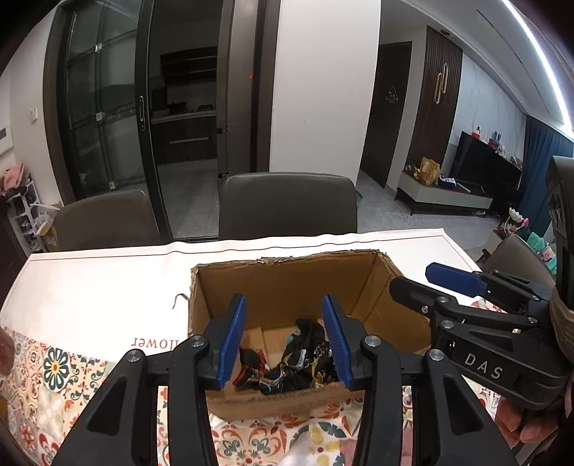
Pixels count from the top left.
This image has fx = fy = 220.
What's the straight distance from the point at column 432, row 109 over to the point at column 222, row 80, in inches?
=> Roughly 87.9 in in a straight line.
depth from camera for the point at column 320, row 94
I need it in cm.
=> Its depth is about 100.0 cm.
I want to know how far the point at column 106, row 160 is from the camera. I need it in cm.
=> Around 102.6 cm.
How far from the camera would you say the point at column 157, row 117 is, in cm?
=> I'd estimate 240.8 cm.
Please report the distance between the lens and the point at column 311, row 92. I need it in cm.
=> It's roughly 98.7 cm from the lens.
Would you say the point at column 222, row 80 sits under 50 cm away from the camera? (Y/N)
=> N.
